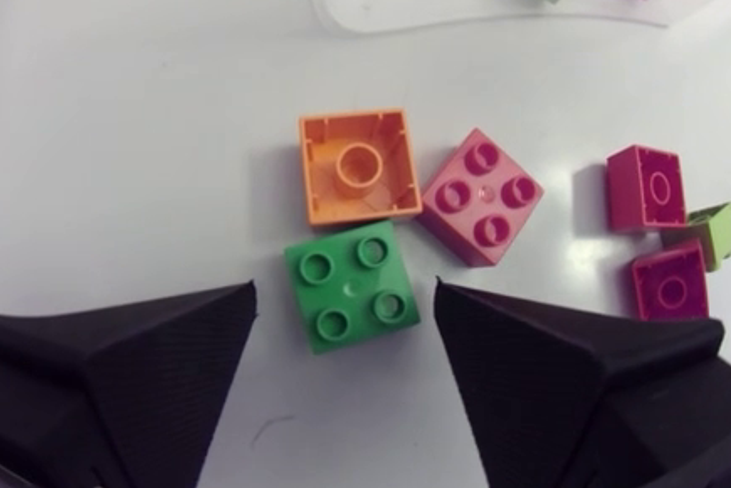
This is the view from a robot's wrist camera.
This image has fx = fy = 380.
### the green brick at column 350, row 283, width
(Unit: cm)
The green brick at column 350, row 283: about 3.2 cm.

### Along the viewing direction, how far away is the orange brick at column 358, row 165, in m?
Depth: 0.112 m.

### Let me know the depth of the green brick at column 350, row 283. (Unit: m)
Depth: 0.102 m.

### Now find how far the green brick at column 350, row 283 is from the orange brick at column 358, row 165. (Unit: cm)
~3.4 cm

